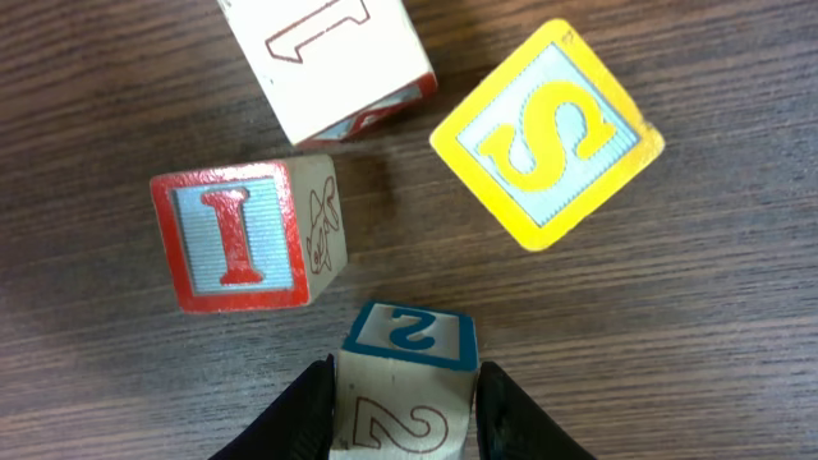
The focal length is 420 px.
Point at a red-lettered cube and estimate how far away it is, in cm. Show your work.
Pixel: (251, 222)
Edges: (242, 166), (260, 307)
Apparent size = √((260 - 242)² + (307 - 166)²) = 142 px
Real size ≈ 2.9 cm
Distance = focal length × real size / apparent size = 420 × 2.9 / 142 = 8.6 cm
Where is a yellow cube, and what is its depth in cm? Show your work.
Pixel: (546, 139)
Edges: (478, 197), (615, 78)
Apparent size = √((615 - 478)² + (197 - 78)²) = 181 px
Real size ≈ 2.9 cm
Distance = focal length × real size / apparent size = 420 × 2.9 / 181 = 6.7 cm
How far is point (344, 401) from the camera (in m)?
0.085
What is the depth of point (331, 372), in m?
0.089
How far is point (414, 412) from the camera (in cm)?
8.4
